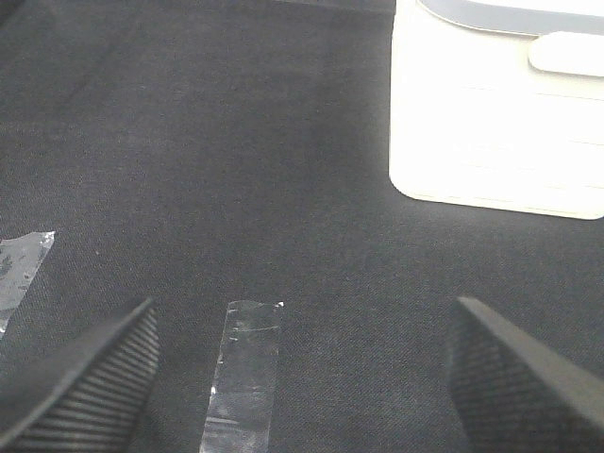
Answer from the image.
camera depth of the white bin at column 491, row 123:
36.3 centimetres.
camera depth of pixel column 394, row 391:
34.2 centimetres.
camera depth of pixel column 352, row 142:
50.6 centimetres.
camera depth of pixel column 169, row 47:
60.6 centimetres.
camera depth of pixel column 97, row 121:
51.4 centimetres.
